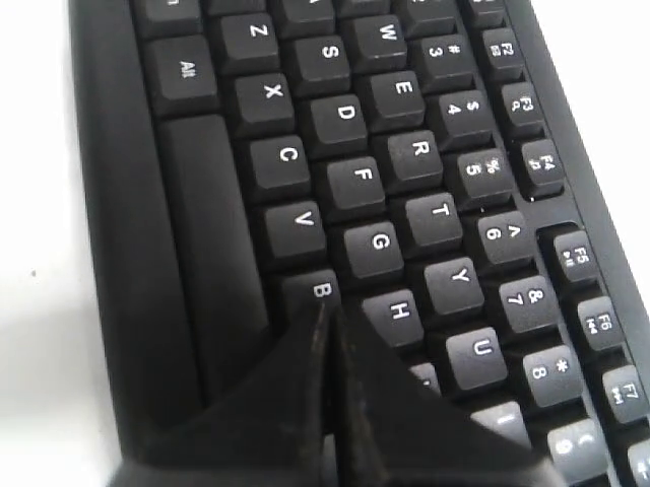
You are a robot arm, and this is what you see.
How far are the tips of the gripper jaws from the keyboard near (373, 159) in m? Round it. Leave out the unit. Answer: 0.06
